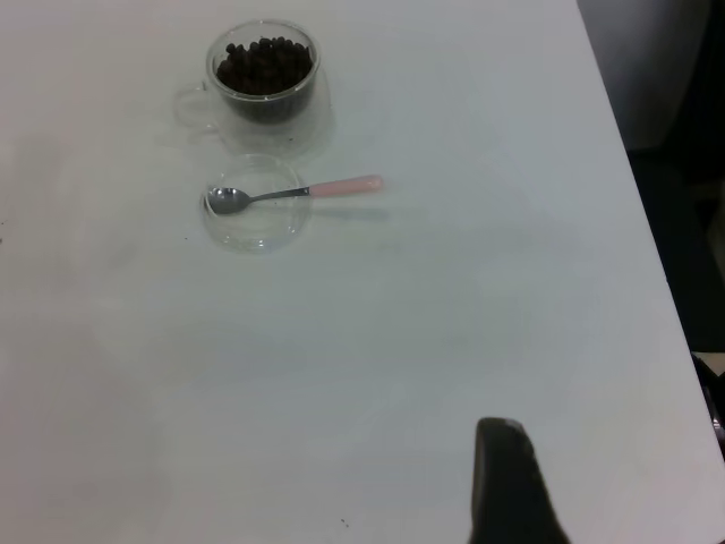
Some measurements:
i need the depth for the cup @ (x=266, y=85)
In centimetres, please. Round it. 54 cm.
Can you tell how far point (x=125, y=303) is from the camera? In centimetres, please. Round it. 52 cm.
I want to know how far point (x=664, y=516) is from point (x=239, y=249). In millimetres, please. 348 mm.
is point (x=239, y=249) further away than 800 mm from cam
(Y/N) N.
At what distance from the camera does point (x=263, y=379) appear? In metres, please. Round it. 0.49 m.
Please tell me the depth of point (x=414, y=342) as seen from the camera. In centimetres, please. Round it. 50 cm.
